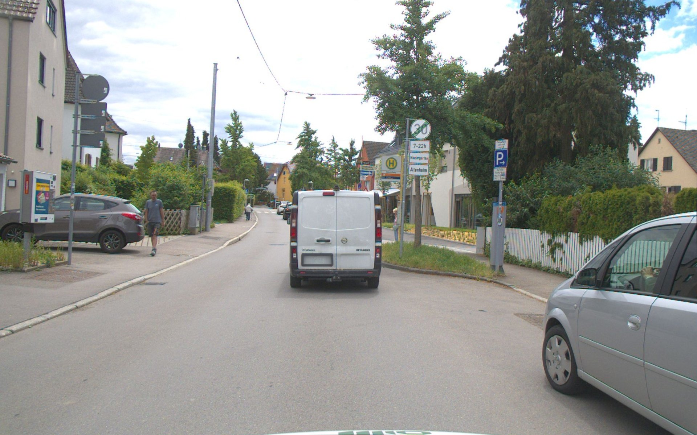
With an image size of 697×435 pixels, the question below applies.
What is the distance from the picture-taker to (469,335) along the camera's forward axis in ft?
24.8

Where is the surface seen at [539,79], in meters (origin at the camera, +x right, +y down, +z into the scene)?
(6.50, -4.51, 20.54)

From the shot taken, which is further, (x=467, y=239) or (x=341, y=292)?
(x=467, y=239)

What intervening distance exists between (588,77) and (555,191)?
3.74 m

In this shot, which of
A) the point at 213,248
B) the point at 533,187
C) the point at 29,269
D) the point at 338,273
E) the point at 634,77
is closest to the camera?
the point at 338,273

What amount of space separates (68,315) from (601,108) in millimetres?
16198

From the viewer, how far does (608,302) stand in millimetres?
4455

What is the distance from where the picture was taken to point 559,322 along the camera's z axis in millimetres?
5547

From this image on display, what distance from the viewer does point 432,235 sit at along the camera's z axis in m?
38.7

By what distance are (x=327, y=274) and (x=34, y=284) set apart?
17.4ft

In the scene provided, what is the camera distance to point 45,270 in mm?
12195

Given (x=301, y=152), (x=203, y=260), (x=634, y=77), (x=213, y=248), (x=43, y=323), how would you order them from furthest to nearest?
(x=301, y=152) → (x=213, y=248) → (x=634, y=77) → (x=203, y=260) → (x=43, y=323)

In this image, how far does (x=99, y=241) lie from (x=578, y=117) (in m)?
15.6

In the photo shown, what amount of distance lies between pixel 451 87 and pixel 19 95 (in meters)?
17.8

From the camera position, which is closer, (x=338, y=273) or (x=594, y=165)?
(x=338, y=273)

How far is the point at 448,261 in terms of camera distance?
15.8m

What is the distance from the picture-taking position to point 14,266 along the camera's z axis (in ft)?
38.6

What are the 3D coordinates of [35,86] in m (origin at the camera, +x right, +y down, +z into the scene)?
(-13.74, -5.24, 25.23)

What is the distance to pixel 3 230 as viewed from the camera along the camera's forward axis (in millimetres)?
17037

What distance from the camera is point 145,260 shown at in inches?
671

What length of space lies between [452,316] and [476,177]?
51.0 ft

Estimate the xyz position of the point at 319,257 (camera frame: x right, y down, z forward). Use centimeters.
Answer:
(-65, 78, 1105)

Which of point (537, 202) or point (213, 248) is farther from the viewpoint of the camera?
point (213, 248)
